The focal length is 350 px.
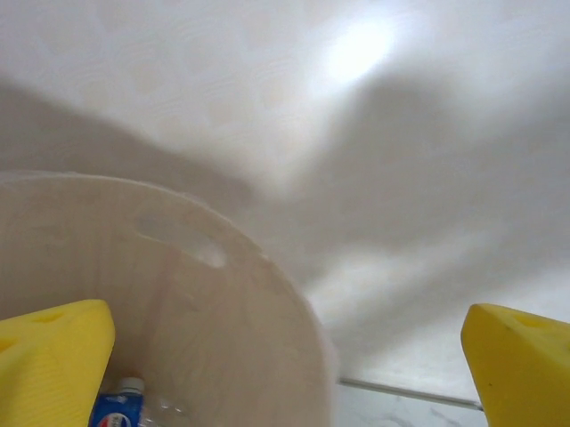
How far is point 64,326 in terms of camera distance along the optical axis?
0.255ft

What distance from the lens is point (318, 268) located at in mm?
431

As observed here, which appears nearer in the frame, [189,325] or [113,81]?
[113,81]

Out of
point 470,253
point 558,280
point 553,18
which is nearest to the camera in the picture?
point 553,18

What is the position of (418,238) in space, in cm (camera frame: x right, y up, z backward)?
(15.9, -3.2, -41.3)

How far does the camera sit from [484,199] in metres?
0.38

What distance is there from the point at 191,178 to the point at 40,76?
0.463ft

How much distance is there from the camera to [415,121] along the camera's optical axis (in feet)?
1.03

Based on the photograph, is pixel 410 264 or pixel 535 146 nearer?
pixel 535 146

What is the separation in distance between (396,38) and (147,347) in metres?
0.39

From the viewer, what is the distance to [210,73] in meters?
0.28

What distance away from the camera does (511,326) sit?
0.260 feet

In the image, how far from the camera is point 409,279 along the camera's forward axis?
46.1 centimetres

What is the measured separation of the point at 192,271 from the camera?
33.3 cm

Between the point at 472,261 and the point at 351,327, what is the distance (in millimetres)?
195

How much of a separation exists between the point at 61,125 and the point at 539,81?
0.41 meters

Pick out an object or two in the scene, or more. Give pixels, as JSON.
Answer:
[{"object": "blue label", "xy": [116, 411]}]

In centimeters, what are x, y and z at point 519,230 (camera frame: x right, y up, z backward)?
(28.7, -2.3, -42.0)
